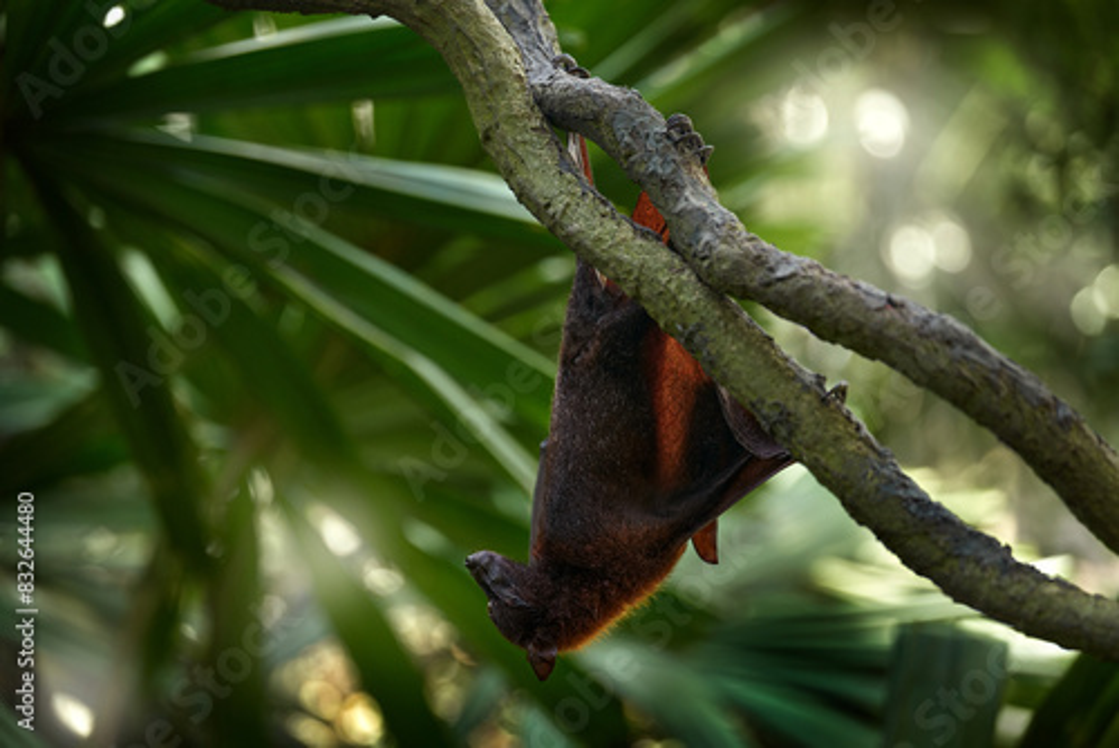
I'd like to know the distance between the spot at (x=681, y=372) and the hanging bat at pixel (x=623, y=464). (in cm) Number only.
6.0
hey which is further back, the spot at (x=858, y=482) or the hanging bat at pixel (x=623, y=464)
hanging bat at pixel (x=623, y=464)
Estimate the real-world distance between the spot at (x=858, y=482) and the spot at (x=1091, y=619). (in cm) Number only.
11.4
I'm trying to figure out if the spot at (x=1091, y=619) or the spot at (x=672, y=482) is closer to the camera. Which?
spot at (x=1091, y=619)
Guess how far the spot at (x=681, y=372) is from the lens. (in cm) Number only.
88.5
